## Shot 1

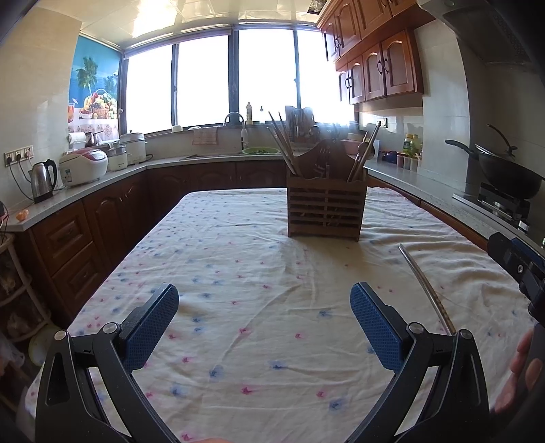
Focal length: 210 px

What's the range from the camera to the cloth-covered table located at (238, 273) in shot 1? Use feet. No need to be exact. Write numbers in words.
One foot.

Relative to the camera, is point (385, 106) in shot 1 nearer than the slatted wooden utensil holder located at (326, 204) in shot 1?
No.

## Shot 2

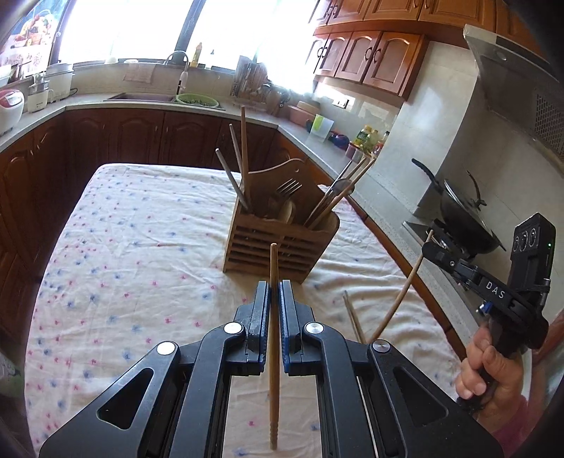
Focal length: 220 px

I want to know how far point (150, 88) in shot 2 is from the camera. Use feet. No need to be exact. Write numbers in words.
Four feet.

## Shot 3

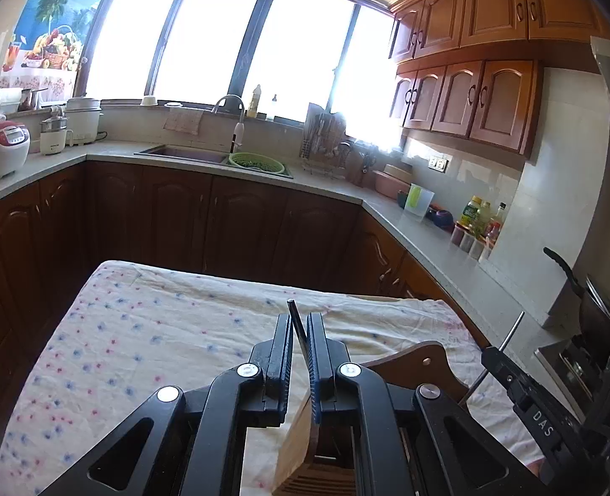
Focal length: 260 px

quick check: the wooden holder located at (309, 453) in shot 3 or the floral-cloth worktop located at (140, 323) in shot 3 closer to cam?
The wooden holder.

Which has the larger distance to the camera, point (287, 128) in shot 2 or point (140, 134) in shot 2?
Point (287, 128) in shot 2.

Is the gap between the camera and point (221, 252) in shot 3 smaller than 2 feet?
No.

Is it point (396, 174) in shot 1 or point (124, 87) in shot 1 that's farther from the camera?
Point (124, 87) in shot 1.

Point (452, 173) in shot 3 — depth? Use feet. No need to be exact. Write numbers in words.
Four feet.

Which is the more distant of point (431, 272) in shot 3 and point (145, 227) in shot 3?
Point (145, 227) in shot 3.

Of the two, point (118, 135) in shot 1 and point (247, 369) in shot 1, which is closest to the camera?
Point (247, 369) in shot 1.

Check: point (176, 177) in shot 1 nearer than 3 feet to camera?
No.

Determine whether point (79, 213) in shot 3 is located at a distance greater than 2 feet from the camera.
Yes.

